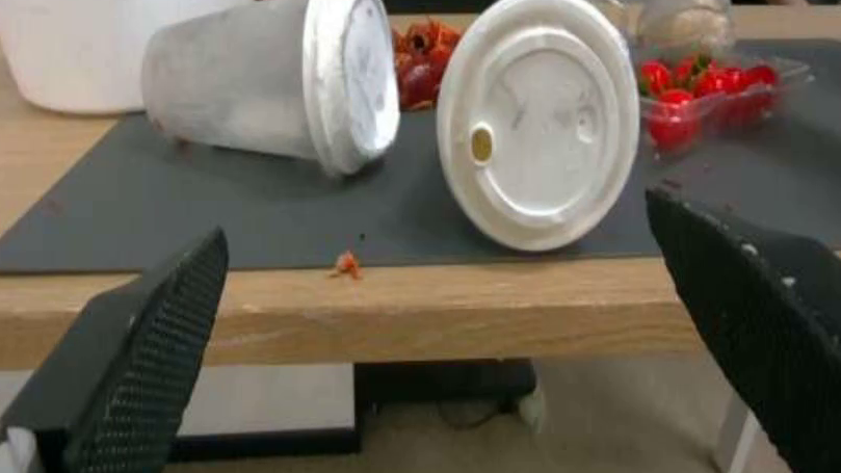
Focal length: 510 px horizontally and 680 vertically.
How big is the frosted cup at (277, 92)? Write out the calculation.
True span ≈ 15.3 cm
Edges: (167, 133), (393, 51)
Span in pixels = √((393 - 167)² + (133 - 51)²) = 240 px
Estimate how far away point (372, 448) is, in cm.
113.2
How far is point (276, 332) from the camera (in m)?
0.221
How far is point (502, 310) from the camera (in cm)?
21.9
